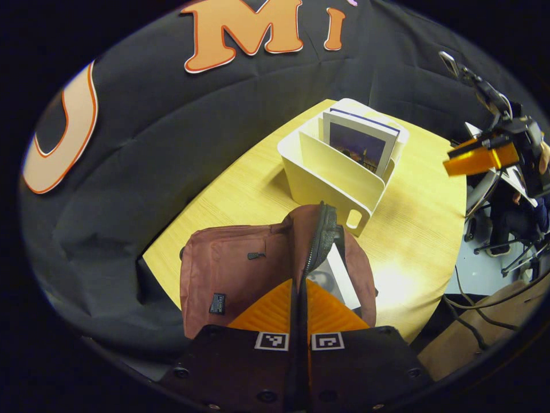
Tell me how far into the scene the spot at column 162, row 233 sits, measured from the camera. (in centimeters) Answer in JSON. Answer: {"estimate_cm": 49.6}
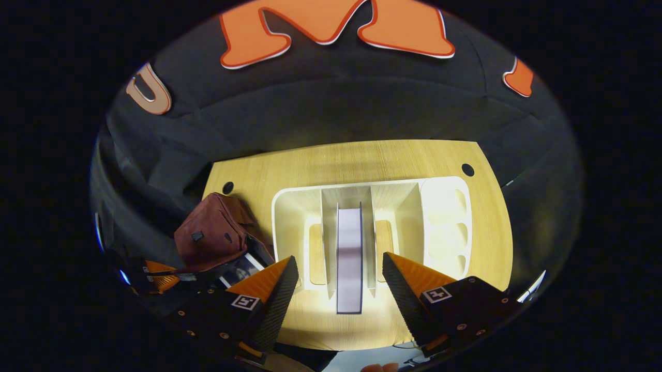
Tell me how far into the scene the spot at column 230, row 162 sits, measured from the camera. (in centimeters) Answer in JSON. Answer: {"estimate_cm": 58.9}
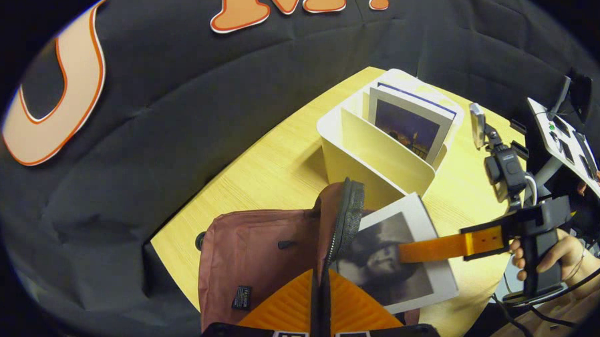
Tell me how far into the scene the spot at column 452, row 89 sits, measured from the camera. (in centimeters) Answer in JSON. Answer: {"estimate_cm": 102.5}
